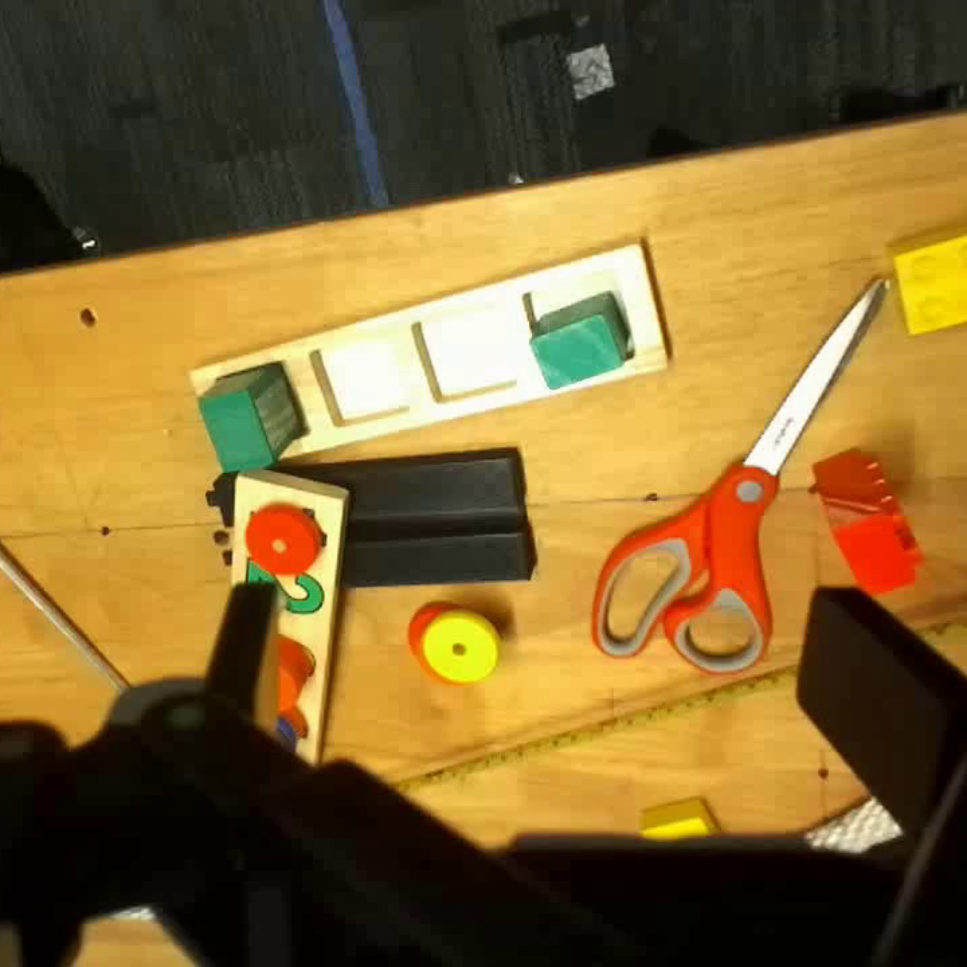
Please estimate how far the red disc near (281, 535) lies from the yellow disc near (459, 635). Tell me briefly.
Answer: About 98 mm apart.
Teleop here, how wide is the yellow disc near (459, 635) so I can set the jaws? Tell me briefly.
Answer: Somewhere near 37 mm.
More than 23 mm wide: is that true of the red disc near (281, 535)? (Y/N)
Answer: Y
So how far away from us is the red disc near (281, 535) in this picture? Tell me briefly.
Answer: Around 466 mm.
